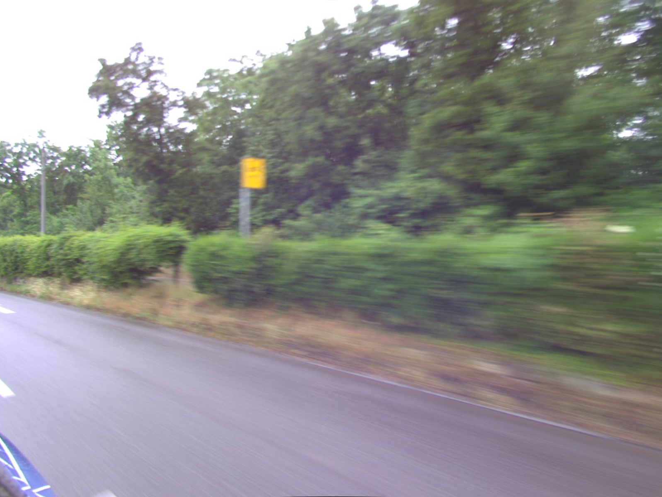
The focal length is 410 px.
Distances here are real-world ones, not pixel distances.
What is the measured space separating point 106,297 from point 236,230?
7.97m

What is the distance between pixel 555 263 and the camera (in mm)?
4254

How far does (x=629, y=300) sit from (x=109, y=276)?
503 inches

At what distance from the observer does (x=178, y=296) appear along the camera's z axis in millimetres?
10483

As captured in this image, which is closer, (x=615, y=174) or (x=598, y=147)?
(x=598, y=147)

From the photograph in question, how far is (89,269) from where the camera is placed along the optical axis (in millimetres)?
13528

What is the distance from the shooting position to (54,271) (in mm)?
17338

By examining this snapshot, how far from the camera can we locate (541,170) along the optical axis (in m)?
9.67

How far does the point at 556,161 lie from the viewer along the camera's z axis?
9.77 metres

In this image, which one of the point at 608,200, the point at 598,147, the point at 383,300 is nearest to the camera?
the point at 383,300

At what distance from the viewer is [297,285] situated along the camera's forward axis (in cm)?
730

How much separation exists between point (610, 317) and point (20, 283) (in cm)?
2448

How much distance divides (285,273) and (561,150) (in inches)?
276

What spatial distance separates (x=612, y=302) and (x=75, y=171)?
169ft

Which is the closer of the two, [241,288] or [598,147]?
[241,288]

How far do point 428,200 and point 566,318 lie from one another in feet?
24.1

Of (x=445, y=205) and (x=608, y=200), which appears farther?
(x=445, y=205)

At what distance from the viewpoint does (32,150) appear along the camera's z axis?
46.2 meters

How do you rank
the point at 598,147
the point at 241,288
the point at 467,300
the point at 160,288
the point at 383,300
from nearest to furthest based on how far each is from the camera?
the point at 467,300 → the point at 383,300 → the point at 241,288 → the point at 598,147 → the point at 160,288

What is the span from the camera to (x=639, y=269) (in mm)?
3791

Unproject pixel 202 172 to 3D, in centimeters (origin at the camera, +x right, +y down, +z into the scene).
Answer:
(-751, -435, 2427)

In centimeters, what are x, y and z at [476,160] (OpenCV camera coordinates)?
(389, -227, 1095)

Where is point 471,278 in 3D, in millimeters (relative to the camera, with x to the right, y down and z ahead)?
(1703, 353, 4989)
